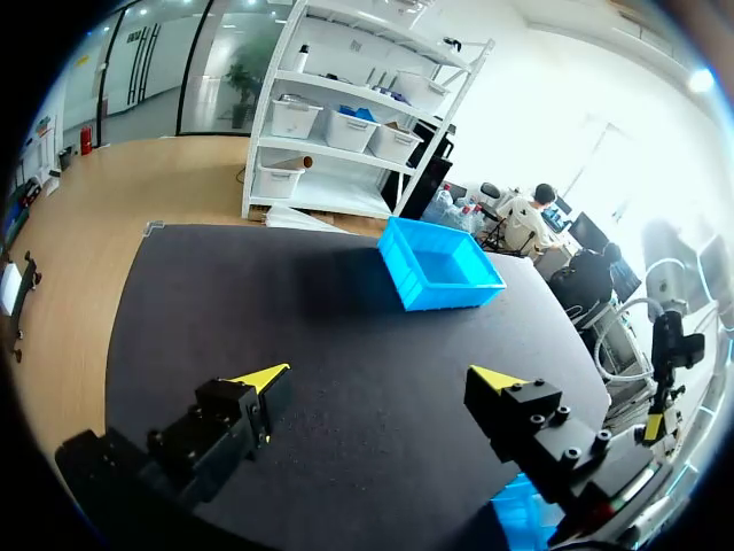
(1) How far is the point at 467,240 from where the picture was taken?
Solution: 21 inches
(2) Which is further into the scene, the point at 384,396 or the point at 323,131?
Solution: the point at 323,131
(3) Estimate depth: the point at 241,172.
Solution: 68 inches
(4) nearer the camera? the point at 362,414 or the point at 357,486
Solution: the point at 357,486
